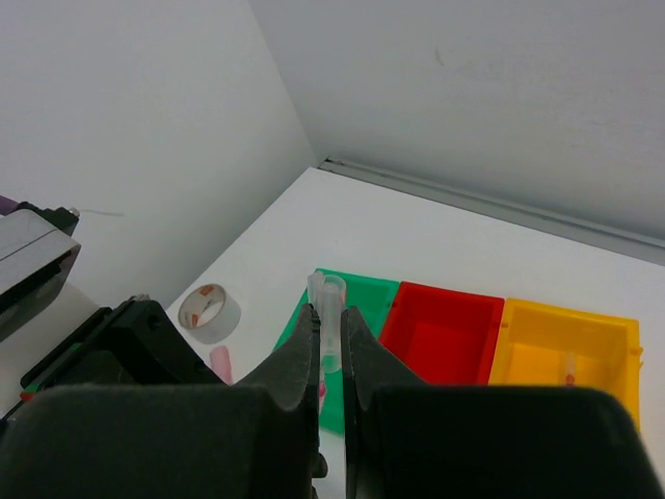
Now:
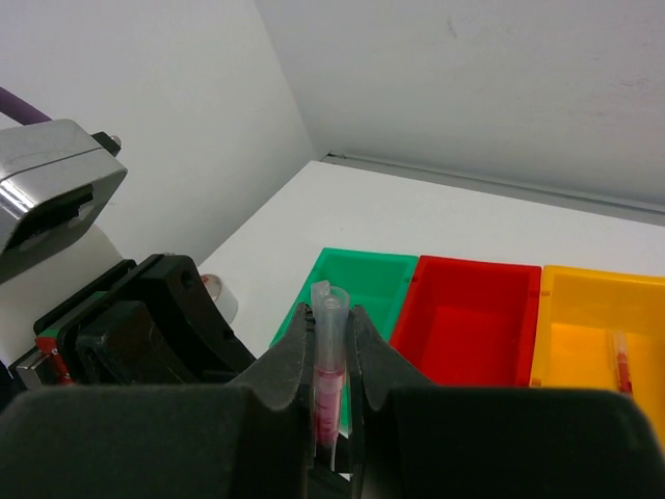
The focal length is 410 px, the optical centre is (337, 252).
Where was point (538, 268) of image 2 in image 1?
[502, 300]
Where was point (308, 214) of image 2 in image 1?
[305, 225]
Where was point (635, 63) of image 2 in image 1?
[602, 107]
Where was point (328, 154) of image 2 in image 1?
[326, 159]
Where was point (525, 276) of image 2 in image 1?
[489, 306]
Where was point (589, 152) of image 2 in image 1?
[565, 178]
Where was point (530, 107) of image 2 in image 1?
[511, 135]
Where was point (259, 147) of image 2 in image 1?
[260, 155]
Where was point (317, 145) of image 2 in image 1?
[316, 150]
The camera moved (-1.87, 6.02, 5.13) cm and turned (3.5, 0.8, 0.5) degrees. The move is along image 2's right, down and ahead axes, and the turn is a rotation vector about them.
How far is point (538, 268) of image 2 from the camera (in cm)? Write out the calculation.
Match in image 1: (502, 300)
Lens distortion: small
Corrected for the turn = (502, 300) rotated by (-3.5, -0.8, -0.5) degrees = (497, 324)
Parallax in y = 324 - 268 = 56 px
Pixels from centre = 324 - 252 = 72 px
Depth = (focal length * move down - pixels from centre * move ahead) / parallax = (410 * 6.02 - 72 * 5.13) / 56 = (2468.2 - 369.36) / 56 = 2098.84 / 56 = 37.5 cm
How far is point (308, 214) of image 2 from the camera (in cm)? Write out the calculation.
Match in image 1: (305, 225)
Lens distortion: small
Corrected for the turn = (305, 225) rotated by (-3.5, -0.8, -0.5) degrees = (299, 250)
Parallax in y = 250 - 214 = 36 px
Pixels from centre = 250 - 252 = -2 px
Depth = (focal length * move down - pixels from centre * move ahead) / parallax = (410 * 6.02 - (-2) * 5.13) / 36 = (2468.2 - (-10.26)) / 36 = 2478.46 / 36 = 68.8 cm
